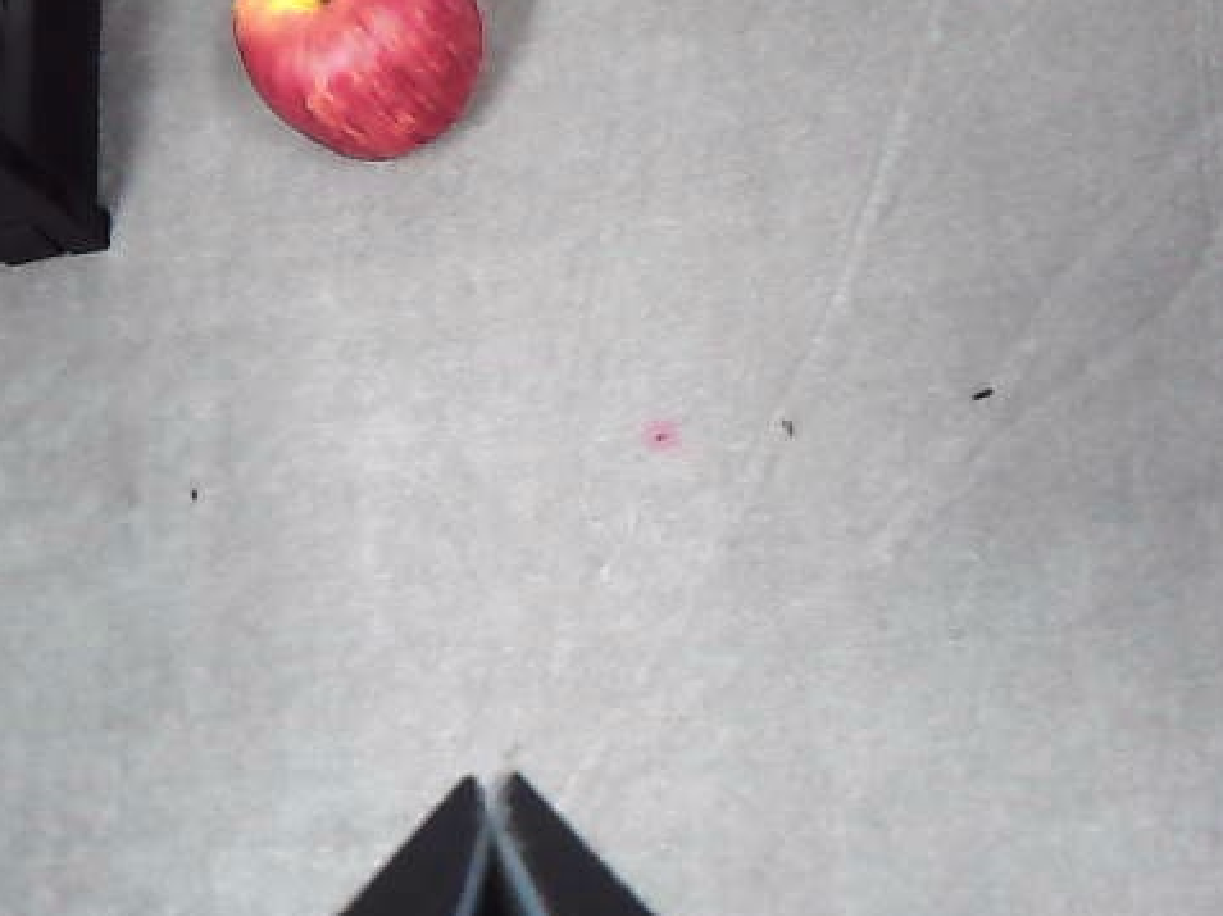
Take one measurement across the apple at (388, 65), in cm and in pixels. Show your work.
Real size ~ 7.4 cm
Opposite edges: (242, 65), (480, 65)
Size in the image = 480 - 242 = 238 px
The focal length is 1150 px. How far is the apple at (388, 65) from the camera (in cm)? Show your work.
Distance = focal length * real size / size in the image = 1150 * 7.4 / 238 = 35.8 cm
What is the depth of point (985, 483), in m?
0.33
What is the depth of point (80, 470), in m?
0.41
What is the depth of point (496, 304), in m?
0.38
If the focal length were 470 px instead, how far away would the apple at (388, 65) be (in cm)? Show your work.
Distance = focal length * real size / size in the image = 470 * 7.4 / 238 = 14.6 cm
